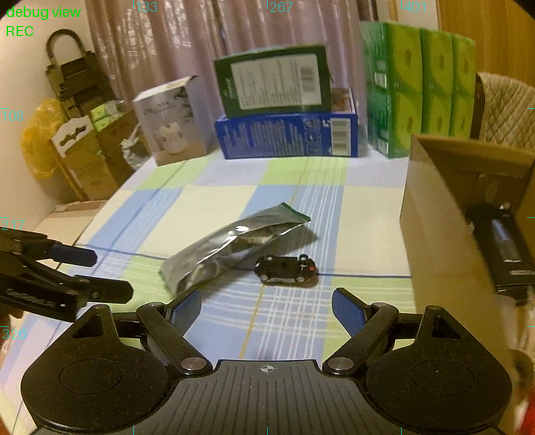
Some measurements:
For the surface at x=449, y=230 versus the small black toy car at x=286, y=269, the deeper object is the small black toy car at x=286, y=269.
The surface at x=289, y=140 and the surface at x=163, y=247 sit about 29.9 cm from each other.
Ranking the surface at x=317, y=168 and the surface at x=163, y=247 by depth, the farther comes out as the surface at x=317, y=168.
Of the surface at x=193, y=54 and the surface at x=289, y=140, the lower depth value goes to the surface at x=289, y=140.
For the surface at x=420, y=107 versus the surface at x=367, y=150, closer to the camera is the surface at x=420, y=107.
